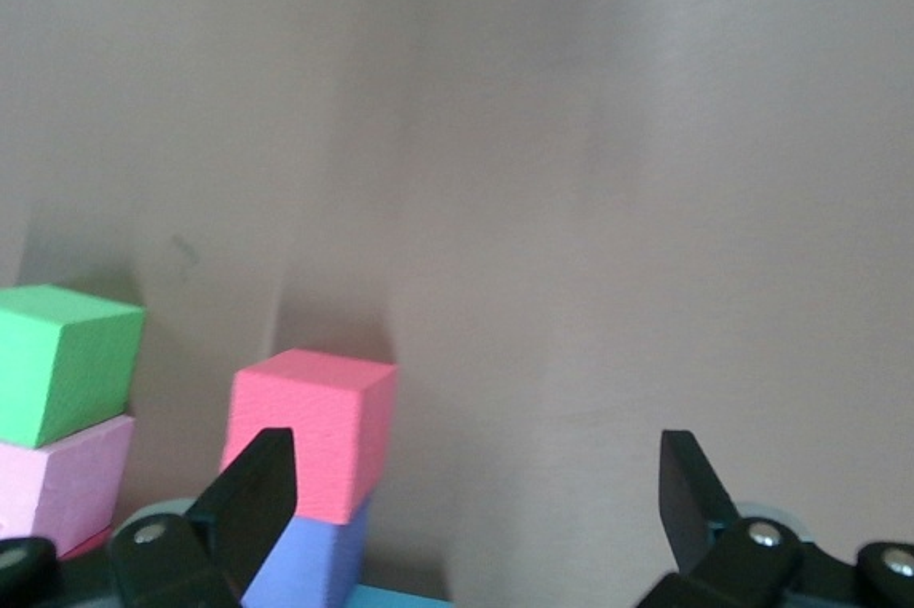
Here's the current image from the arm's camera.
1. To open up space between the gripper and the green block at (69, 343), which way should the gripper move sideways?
right
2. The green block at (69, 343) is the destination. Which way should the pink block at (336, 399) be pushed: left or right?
left
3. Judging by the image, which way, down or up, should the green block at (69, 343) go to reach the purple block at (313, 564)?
down
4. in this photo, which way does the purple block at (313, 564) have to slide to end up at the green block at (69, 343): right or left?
left
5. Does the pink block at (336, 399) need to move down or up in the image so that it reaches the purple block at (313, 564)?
down
